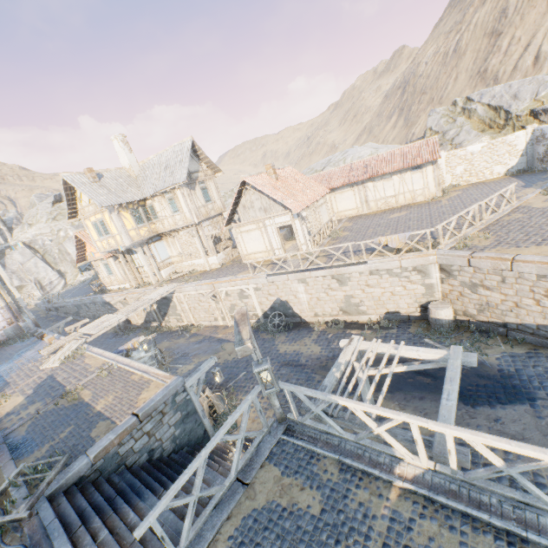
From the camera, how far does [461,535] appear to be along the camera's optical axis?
3.79 meters

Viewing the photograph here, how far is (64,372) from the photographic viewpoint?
1294 centimetres

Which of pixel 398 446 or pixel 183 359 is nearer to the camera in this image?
pixel 398 446

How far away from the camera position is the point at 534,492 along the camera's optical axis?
144 inches

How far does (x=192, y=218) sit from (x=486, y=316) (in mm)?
19158

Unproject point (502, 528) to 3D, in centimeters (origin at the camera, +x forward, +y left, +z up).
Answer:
(370, -307, -342)

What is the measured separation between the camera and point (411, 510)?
4.22 metres

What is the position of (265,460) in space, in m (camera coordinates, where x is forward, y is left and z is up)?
(5.71, 0.17, -3.85)

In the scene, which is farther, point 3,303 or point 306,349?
point 3,303

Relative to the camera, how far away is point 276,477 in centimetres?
533

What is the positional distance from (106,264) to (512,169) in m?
36.5

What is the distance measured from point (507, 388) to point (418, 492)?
719 centimetres

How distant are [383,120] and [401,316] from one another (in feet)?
235

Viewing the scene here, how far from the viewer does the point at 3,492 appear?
23.0 feet

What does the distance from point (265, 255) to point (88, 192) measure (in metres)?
13.4

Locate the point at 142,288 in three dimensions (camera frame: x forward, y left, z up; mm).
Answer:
(23473, 11082, -1190)

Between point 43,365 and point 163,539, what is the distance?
1425cm

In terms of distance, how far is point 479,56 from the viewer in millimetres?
46249

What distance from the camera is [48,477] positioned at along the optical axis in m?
6.89

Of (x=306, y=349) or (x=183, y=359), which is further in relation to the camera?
(x=183, y=359)

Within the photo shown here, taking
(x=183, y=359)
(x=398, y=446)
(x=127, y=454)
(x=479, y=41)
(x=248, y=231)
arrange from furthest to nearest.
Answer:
(x=479, y=41), (x=248, y=231), (x=183, y=359), (x=127, y=454), (x=398, y=446)

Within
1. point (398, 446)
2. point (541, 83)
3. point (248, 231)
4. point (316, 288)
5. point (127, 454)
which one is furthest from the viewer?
point (541, 83)

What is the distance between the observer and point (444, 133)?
27554 mm
